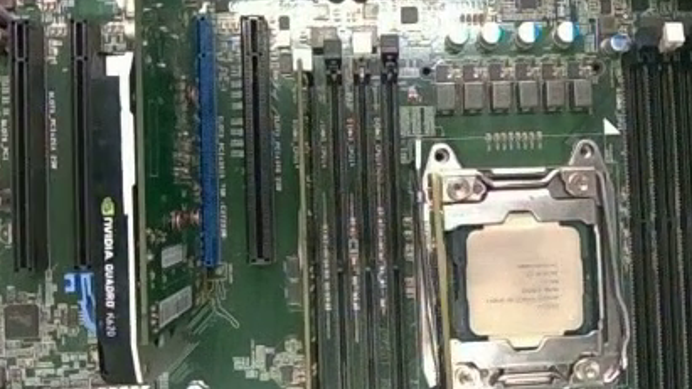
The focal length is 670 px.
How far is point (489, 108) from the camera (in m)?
0.253
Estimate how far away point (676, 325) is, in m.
0.253
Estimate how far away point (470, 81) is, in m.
0.253
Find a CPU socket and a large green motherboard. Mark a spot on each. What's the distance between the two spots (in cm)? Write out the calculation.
CPU socket: at (536, 324), depth ≈ 24.4 cm
Large green motherboard: at (303, 315), depth ≈ 24.4 cm
Offset in the image plane ≈ 8.5 cm
Depth offset = 24.4 - 24.4 = 0.0 cm
Total distance = √(offset in the image plane² + depth offset²) = √(8.5² + 0.0²) = 8.5 cm
